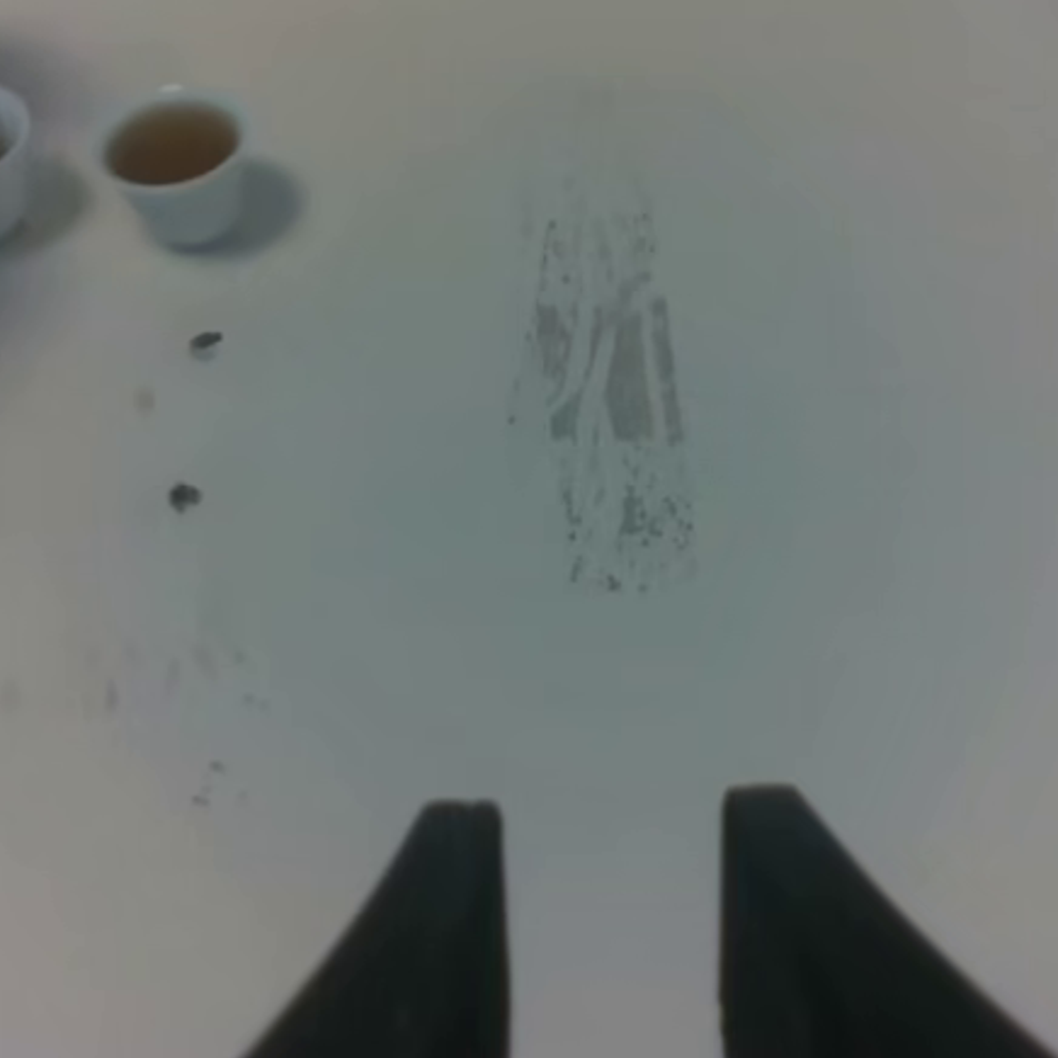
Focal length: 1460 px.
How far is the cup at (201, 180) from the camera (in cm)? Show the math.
Actual size ≈ 5.2 cm
Edges: (145, 101), (233, 226)
Size in the image = √((233 − 145)² + (226 − 101)²) = 153 px
Distance from the camera = focal length × actual size ÷ size in the image = 1460 × 5.2 ÷ 153 = 49.6 cm
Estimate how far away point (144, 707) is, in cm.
41.1
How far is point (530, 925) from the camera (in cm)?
36.4
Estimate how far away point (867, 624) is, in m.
0.41
